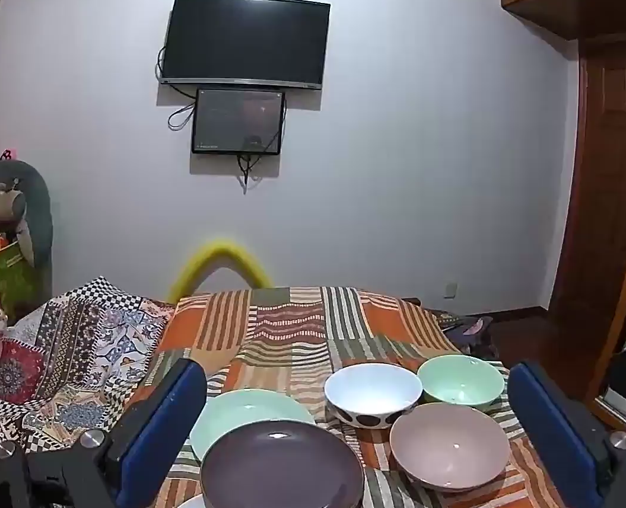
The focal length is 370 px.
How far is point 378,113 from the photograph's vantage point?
1684 mm

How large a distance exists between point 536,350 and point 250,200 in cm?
182.2

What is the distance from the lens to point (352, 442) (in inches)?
17.72

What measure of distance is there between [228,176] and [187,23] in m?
0.753

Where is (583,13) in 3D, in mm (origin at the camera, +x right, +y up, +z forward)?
(1486, 1414, 1305)

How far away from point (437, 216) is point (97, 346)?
5.615 ft

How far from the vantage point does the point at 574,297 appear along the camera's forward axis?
192.9 centimetres

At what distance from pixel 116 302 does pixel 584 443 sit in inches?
44.73

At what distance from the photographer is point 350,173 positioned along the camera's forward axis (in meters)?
1.737

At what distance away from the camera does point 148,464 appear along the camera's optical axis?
0.077 meters

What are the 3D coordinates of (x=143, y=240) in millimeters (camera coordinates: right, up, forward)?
(-813, 62, 1609)

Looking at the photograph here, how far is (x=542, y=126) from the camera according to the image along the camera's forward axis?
6.253 feet

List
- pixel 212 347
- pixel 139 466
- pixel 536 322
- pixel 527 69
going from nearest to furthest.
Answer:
pixel 139 466 < pixel 212 347 < pixel 527 69 < pixel 536 322

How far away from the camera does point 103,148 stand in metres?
1.456

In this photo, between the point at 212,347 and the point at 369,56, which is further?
the point at 369,56

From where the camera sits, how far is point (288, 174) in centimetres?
167.9

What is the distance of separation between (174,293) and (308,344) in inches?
43.97

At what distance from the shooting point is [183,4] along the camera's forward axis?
1.292 m

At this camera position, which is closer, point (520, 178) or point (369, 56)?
point (369, 56)

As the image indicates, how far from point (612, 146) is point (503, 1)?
111.9 centimetres

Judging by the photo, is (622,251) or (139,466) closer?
(139,466)

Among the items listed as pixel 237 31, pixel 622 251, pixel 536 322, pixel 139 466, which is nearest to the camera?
pixel 139 466

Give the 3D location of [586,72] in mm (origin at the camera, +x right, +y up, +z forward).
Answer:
(1758, 1230, 1680)
